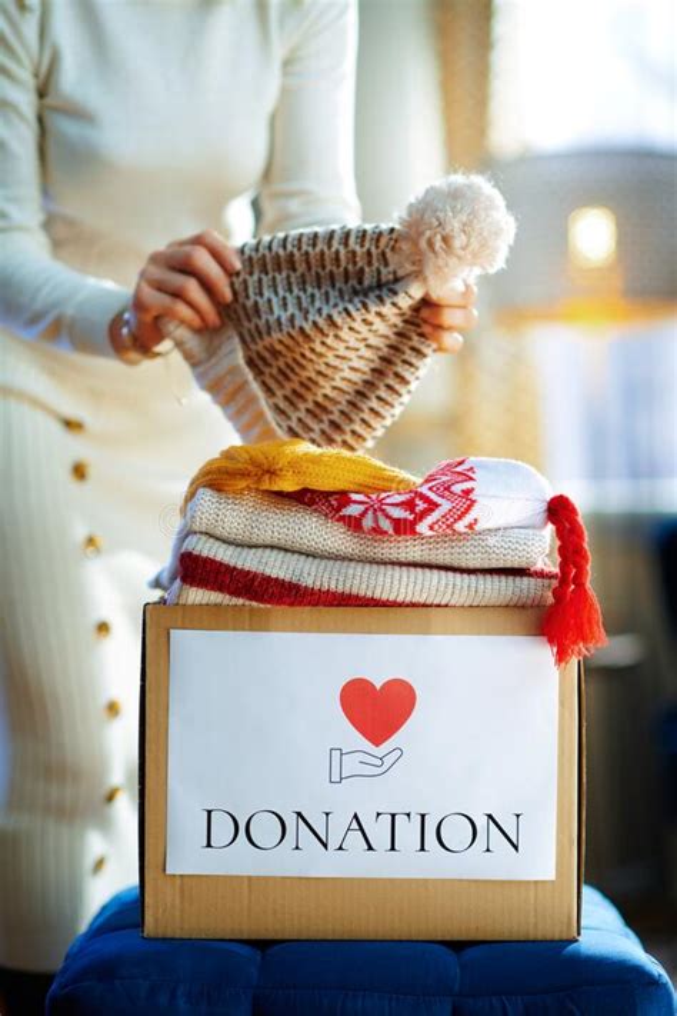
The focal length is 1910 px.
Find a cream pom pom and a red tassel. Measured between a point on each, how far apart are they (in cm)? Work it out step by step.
Cream pom pom: pixel (454, 232), depth ≈ 158.1 cm
Red tassel: pixel (572, 589), depth ≈ 144.6 cm
Offset across the image ≈ 30.1 cm
Depth offset = 158.1 - 144.6 = 13.5 cm
Total distance = √(offset across the image² + depth offset²) = √(30.1² + 13.5²) = 33.0 cm
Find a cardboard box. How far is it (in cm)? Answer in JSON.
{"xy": [337, 772], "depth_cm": 146.0}
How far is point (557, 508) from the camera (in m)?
1.481
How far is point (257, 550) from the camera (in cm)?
148.0
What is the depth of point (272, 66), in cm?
196.6
